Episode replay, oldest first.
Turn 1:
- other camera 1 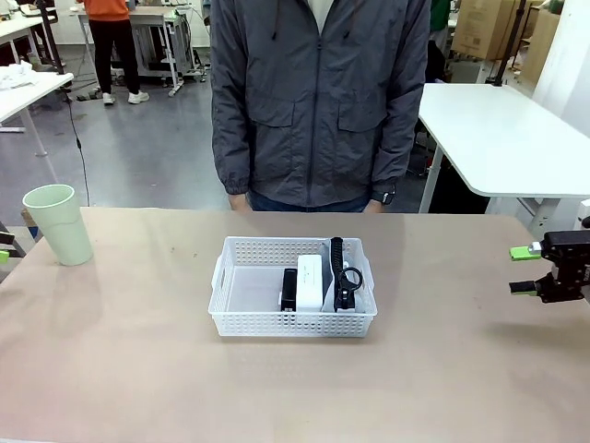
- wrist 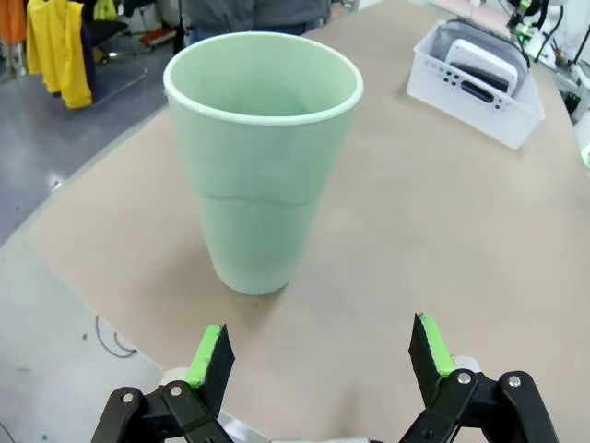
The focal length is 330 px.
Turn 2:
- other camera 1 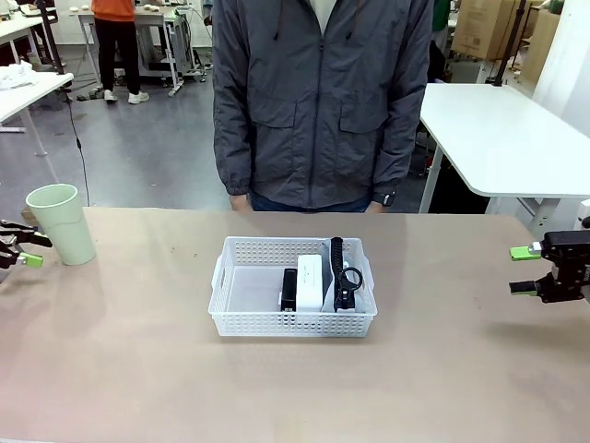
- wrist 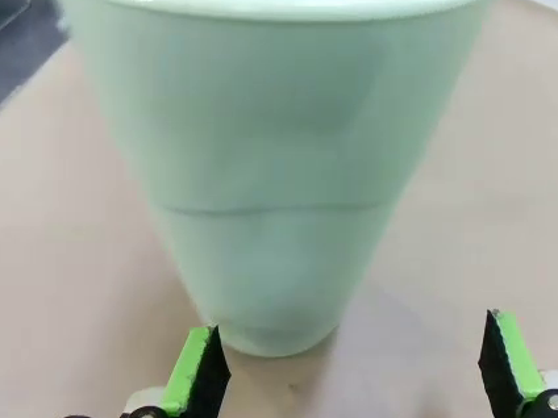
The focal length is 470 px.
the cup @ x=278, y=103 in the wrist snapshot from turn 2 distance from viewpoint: 6.5 cm.
